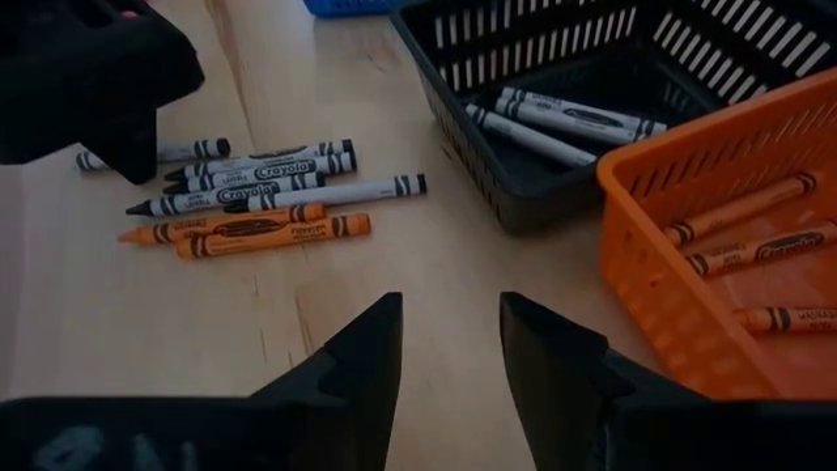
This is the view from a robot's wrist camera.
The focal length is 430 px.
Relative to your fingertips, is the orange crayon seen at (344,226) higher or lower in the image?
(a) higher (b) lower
a
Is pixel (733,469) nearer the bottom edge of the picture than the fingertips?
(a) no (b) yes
b
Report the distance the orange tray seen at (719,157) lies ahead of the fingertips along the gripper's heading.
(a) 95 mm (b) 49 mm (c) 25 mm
b
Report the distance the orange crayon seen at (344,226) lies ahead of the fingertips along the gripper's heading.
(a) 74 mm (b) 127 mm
a
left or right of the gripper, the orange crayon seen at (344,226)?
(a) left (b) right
a
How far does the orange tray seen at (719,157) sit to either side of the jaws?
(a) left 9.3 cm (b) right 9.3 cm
b
